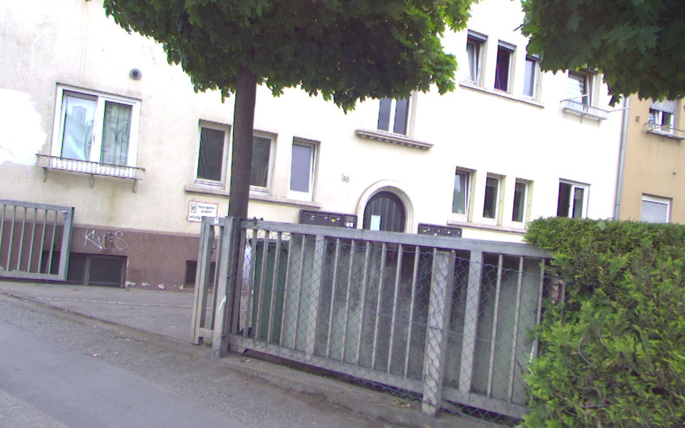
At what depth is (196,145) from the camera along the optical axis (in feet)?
28.5

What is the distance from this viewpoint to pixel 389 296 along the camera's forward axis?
3.80 meters

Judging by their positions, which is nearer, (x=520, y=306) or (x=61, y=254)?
(x=520, y=306)

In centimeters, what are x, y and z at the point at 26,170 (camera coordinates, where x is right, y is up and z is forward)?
(-483, 63, 767)

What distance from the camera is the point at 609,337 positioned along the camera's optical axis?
2.73 metres

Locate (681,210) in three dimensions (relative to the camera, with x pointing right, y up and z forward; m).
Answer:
(9.60, 0.09, 13.58)

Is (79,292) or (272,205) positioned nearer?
(79,292)

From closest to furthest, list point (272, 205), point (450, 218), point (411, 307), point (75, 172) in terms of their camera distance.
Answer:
1. point (411, 307)
2. point (75, 172)
3. point (272, 205)
4. point (450, 218)

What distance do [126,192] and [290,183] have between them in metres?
2.88

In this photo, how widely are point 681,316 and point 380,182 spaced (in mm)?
7565

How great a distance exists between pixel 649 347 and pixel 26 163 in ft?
27.5

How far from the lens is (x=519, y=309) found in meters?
3.24

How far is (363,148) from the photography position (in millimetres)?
9880

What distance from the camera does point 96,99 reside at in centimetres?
820

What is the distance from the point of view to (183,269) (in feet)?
27.7

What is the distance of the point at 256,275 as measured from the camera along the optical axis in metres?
4.60

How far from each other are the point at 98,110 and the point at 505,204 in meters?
8.47

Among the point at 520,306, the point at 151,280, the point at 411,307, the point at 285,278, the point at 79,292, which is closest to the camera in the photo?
the point at 520,306

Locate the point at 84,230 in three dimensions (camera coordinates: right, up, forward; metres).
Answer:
(-4.08, -0.26, 7.89)

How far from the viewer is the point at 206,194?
8692 mm

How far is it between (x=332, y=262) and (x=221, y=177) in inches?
212

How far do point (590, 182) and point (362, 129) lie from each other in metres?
6.53

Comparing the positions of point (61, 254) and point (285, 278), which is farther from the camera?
point (61, 254)
